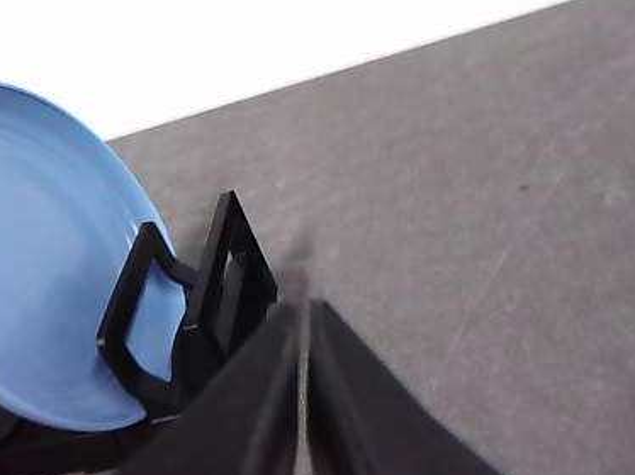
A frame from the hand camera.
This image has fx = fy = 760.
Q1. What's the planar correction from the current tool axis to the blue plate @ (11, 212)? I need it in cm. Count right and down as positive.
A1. (-15.7, 11.4)

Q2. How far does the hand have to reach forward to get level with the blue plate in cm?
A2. 27.2

